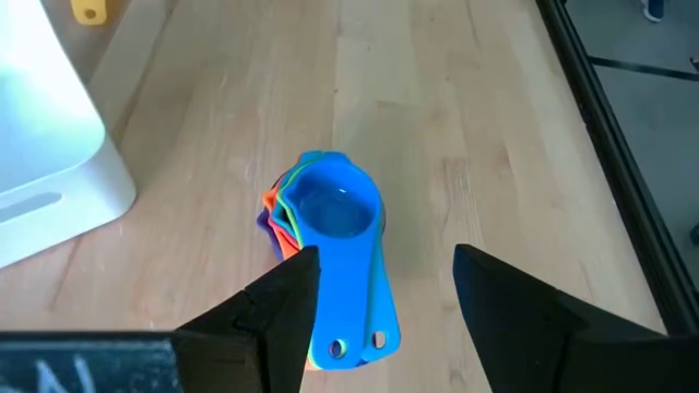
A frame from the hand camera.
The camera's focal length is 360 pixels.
What's the approach-axis offset to the yellow handle from the fingertips, in centimeters?
Answer:
31.3
distance left right from fingers to the yellow handle, in centimeters?
Answer:
28.1 to the left
Vertically, in the tool's frame, how far is it from the tool tip's line to the yellow handle, in centimeters?
Answer:
10.4 up
